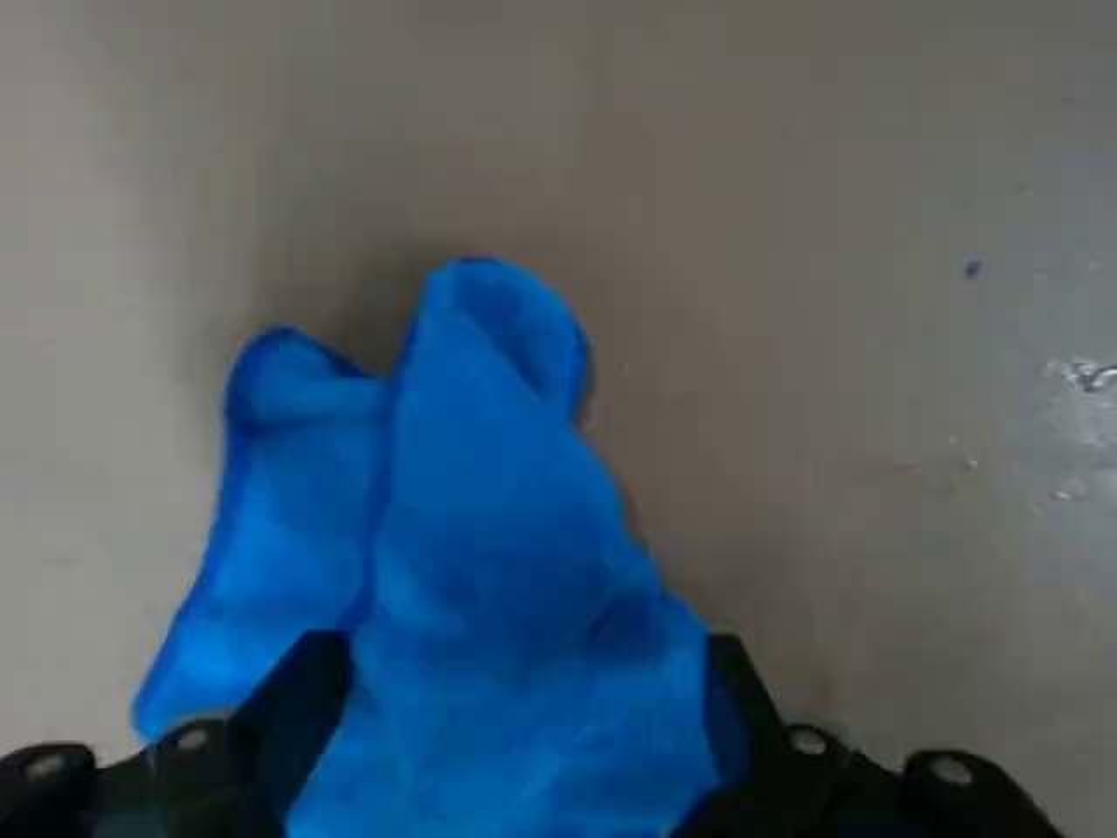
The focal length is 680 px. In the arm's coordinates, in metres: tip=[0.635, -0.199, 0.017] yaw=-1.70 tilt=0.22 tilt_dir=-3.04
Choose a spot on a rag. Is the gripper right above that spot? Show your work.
Rag: at (473, 576)
Where the gripper would land: (525, 648)
Gap right in the image ≈ -0.010 m
Gap up in the image ≈ 0.023 m
Image right, in the arm's axes = (cos(yaw), sin(yaw)) = (cos(-1.70), sin(-1.70)) = (-0.129, -0.992)
Image up, in the arm's axes = (-sin(yaw), cos(yaw)) = (0.992, -0.129)
Move = gap right × image right + gap up × image up = -0.010 × (-0.129, -0.992) + 0.023 × (0.992, -0.129) = (0.024, 0.007) m
Target = tip + move = (0.635, -0.199) + (0.024, 0.007) = (0.659, -0.192) m
Length of the move = √(0.024² + 0.007²) = 0.025 m
Lined up (within 0.02 m)? 0.025 ≥ 0.02, so no
